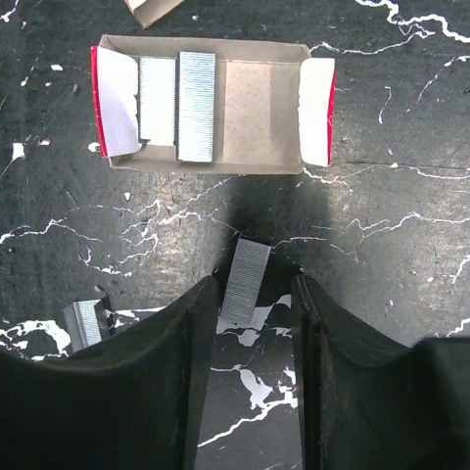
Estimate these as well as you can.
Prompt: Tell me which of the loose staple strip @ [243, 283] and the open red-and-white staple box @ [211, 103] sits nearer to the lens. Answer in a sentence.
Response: Of the loose staple strip @ [243, 283] and the open red-and-white staple box @ [211, 103], the lower depth value goes to the open red-and-white staple box.

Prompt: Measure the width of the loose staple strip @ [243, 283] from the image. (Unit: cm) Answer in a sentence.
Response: The estimated width of the loose staple strip @ [243, 283] is 1.3 cm.

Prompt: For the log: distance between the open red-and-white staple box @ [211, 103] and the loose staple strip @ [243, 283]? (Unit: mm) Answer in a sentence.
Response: A string stretched from the open red-and-white staple box @ [211, 103] to the loose staple strip @ [243, 283] would measure 68 mm.

